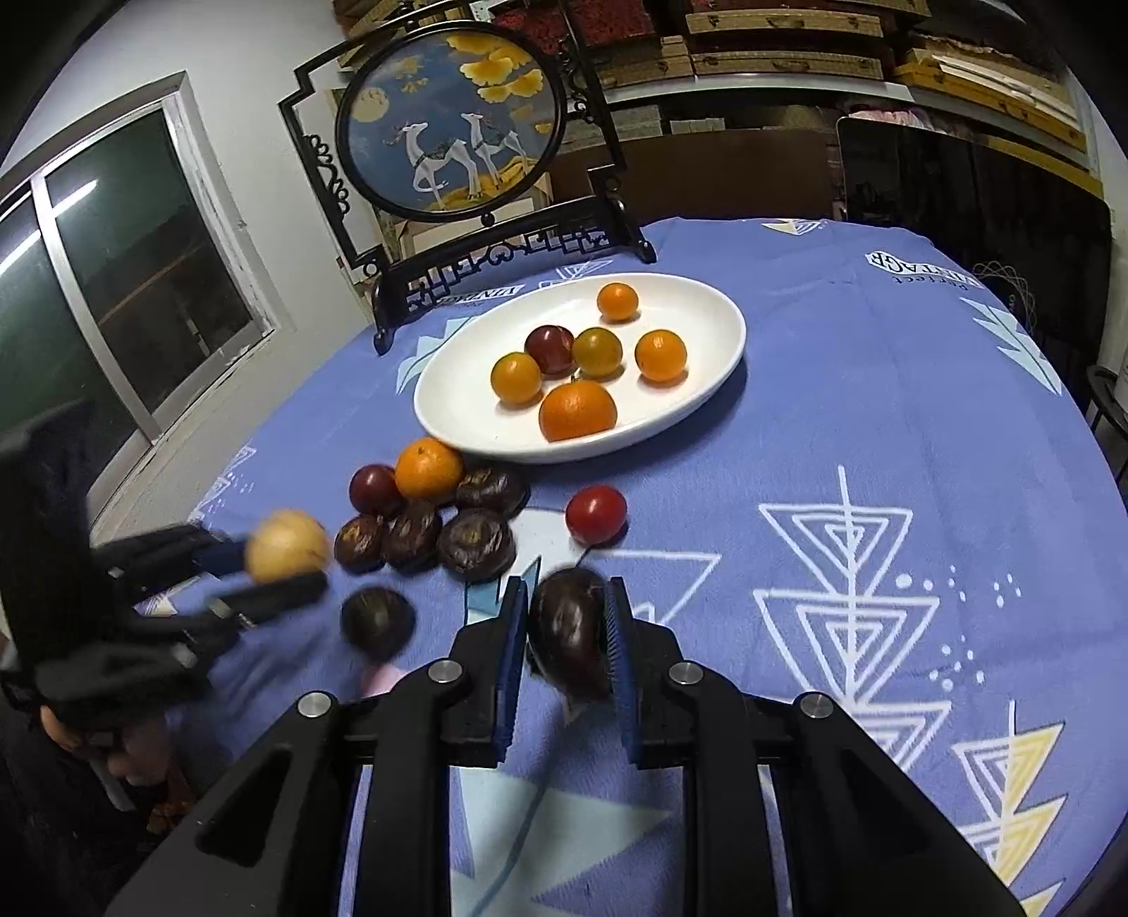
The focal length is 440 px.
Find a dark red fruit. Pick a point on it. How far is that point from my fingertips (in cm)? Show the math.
Where the fingertips would meet: at (571, 599), depth ≈ 12.9 cm
Dark red fruit: at (550, 342), depth ≈ 31.0 cm
Ahead = object depth - fingertip depth = 31.0 - 12.9 = 18.1 cm
Right of the fingertips ≈ -1.4 cm
Down from the fingertips ≈ -13.8 cm
Straight-line distance = √(ahead² + right² + down²) = √(18.1² + (-1.4)² + (-13.8)²) = 22.8 cm
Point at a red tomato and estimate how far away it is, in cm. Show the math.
Position in the image: (597, 511)
Opposite edges: (565, 515), (626, 515)
Apparent size = 626 - 565 = 61 px
True size ≈ 3.0 cm
Depth = focal length × true size / apparent size = 440 × 3.0 / 61 = 21.6 cm
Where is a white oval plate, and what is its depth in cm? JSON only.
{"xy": [460, 409], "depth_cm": 32.7}
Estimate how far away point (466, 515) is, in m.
0.230
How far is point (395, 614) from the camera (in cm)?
20.3
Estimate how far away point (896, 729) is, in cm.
10.9
